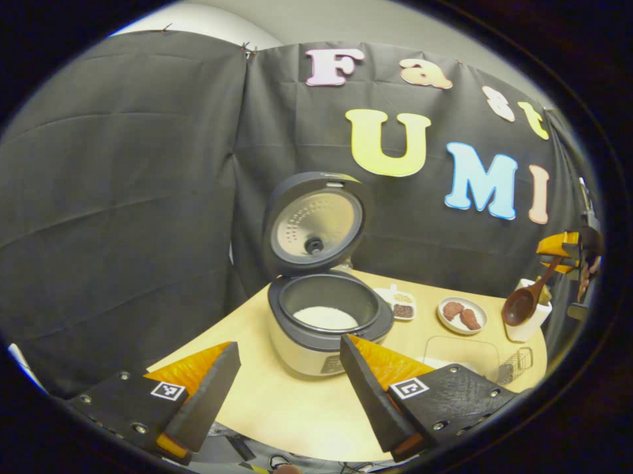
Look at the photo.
Prompt: More than 20 inches between the camera and pixel (250, 149)?
Response: Yes

Prompt: Let me know the depth of pixel (132, 300).
Response: 21.5 inches

Prompt: Does pixel (293, 336) appear closer to the camera than pixel (233, 172) in this picture?
Response: Yes

Prompt: Find the depth of pixel (418, 193).
Response: 30.7 inches

Prompt: What's the spatial distance between pixel (132, 300) and pixel (422, 223)?
Response: 48.6 inches

Prompt: Can you tell how far pixel (407, 282) is from the camera?
Response: 32.7 inches

Prompt: From this vantage point, how far off is pixel (422, 223)?
Response: 31.8 inches

